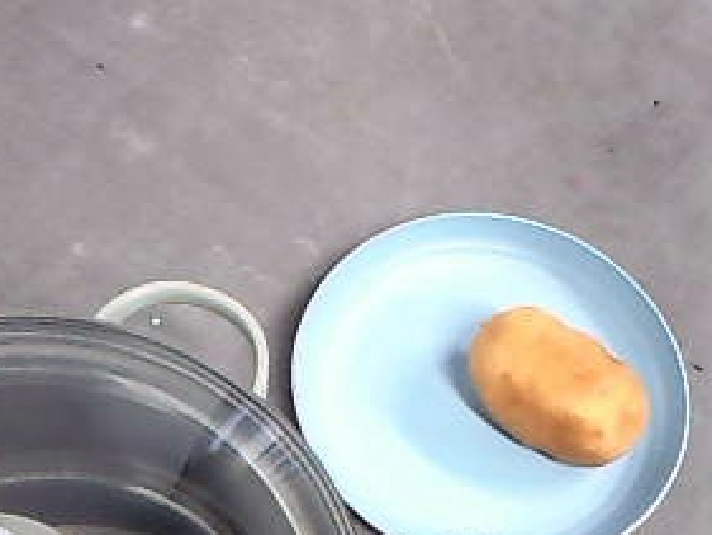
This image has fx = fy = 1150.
the orange-brown potato at pixel 556,389 range from camera: 55.7 cm.
width of the orange-brown potato at pixel 556,389 in scene: 6.5 cm.
the orange-brown potato at pixel 556,389 max extent: 9.5 cm.
3D distance between the orange-brown potato at pixel 556,389 and the plate at pixel 386,401: 8.6 cm.
